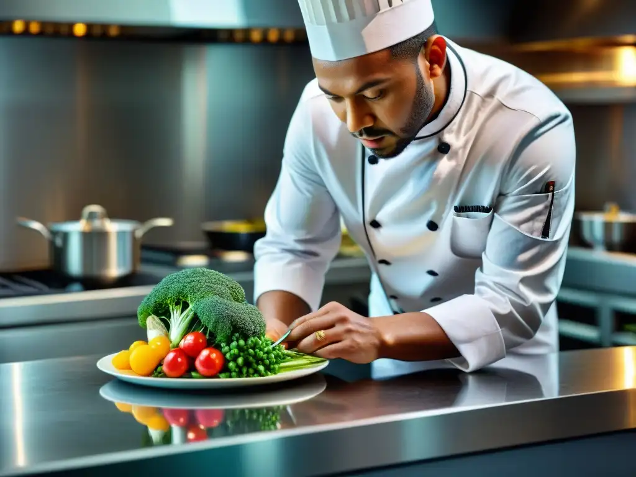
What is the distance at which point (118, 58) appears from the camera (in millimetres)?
3688

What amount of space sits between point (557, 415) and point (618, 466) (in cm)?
15

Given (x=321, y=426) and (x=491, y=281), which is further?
(x=491, y=281)

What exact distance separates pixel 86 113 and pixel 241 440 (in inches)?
110

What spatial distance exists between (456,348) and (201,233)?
2.42m

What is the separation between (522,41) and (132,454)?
11.1ft

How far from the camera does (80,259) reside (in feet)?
10.2

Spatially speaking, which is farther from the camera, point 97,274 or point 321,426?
point 97,274

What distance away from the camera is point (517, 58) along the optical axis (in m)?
4.20

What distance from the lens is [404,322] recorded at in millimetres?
1599

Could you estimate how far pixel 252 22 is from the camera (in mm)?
3332

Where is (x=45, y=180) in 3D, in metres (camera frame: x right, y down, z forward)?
(-1.13, -0.24, 3.58)

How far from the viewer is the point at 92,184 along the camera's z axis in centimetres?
367

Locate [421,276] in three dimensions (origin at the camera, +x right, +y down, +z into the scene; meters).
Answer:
(0.24, 0.09, 2.01)

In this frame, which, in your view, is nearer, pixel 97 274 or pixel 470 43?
pixel 97 274

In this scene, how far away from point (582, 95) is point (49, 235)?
8.20 ft

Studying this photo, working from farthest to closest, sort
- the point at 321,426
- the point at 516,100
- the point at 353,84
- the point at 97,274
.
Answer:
the point at 97,274
the point at 516,100
the point at 353,84
the point at 321,426

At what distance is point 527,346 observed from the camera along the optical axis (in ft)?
6.76

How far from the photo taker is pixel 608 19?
3.61m

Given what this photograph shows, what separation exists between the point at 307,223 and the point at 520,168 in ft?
1.81

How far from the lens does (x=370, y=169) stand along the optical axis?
1911 mm

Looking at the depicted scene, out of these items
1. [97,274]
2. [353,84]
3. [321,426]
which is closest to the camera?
[321,426]

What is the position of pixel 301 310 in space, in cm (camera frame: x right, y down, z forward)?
(-4, 16, 198)
